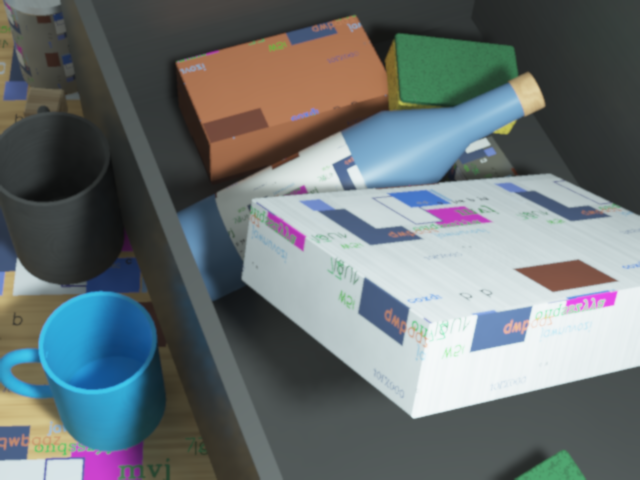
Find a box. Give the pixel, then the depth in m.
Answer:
(279, 95), 0.968 m

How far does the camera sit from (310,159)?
0.87m

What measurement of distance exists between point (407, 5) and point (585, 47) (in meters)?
0.20

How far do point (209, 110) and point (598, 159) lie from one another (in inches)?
13.05

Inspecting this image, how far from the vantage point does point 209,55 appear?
3.235 feet

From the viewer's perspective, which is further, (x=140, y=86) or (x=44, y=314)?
(x=140, y=86)

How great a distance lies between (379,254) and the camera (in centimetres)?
69.2

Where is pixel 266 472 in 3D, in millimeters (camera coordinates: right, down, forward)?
(-29, 126, 614)

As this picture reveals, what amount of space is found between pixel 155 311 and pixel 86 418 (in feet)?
0.45

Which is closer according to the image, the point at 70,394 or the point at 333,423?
the point at 70,394

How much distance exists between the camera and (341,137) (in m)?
0.88

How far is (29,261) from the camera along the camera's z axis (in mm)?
916

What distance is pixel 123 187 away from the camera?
2.848 ft

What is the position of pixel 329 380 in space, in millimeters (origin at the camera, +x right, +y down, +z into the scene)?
(7, 110, 889)

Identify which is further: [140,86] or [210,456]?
[140,86]

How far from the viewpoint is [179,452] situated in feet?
2.80

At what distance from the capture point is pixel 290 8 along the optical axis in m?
1.01

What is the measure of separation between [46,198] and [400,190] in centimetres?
33.1
